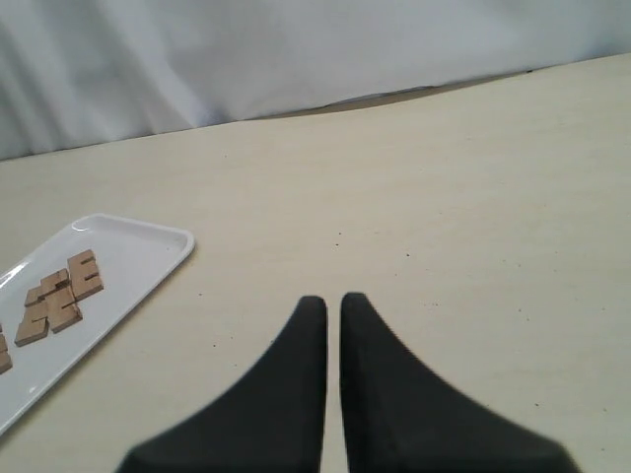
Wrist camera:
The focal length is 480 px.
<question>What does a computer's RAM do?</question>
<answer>Temporarily holds data in use</answer>
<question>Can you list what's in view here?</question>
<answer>There is a white tray holding small brown blocks on a pale wood-like surface, a whitish sheet-like backdrop behind it, and two dark gripper fingers in front.</answer>
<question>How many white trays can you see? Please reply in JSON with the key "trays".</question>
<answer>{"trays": 1}</answer>
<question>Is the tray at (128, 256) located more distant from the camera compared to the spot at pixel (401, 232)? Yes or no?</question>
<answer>yes</answer>
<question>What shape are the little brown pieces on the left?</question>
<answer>Small rectangular blocks</answer>
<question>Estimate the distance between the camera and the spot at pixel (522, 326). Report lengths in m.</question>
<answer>0.331</answer>
